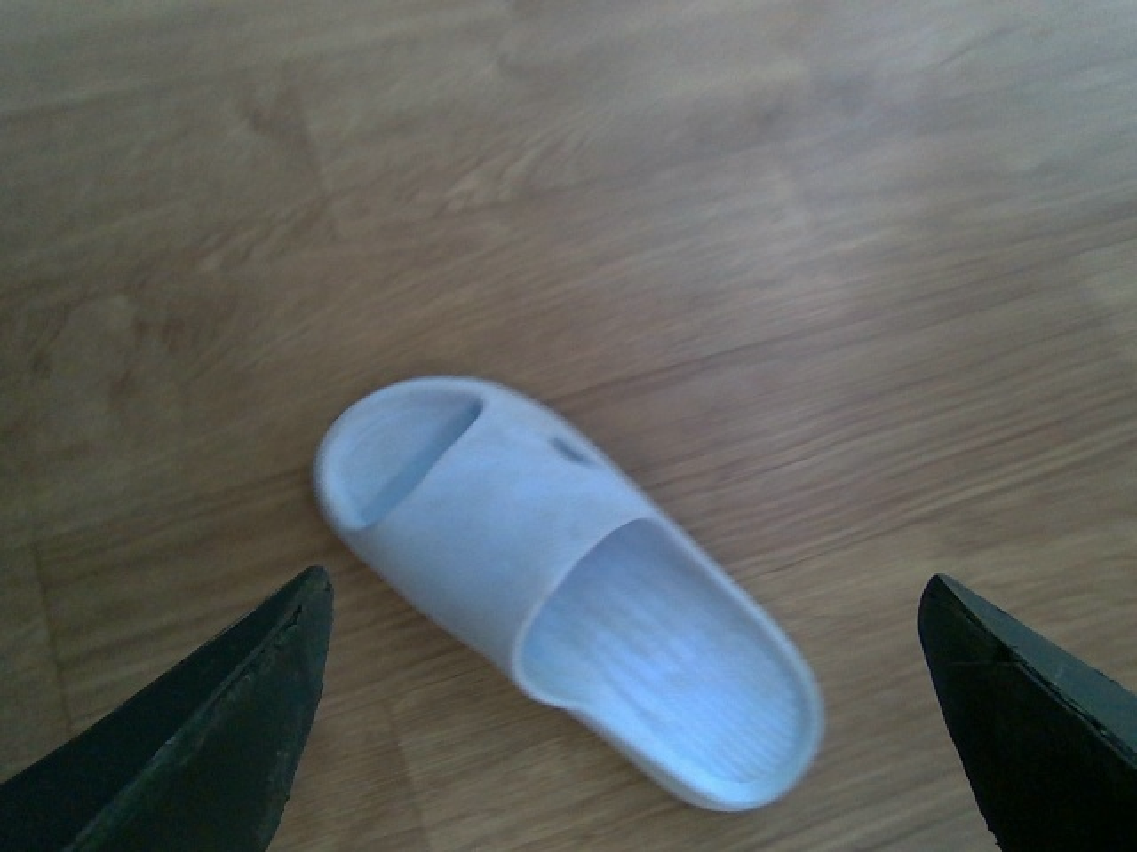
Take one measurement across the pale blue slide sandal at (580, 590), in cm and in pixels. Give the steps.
Real span ≈ 25.7 cm
Edge pixels: (359, 401), (799, 778)
Span in the image = √((799 − 359)² + (778 − 401)²) = 579 px
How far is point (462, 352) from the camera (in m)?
0.366
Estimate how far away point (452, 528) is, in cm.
28.3
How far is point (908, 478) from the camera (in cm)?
37.6
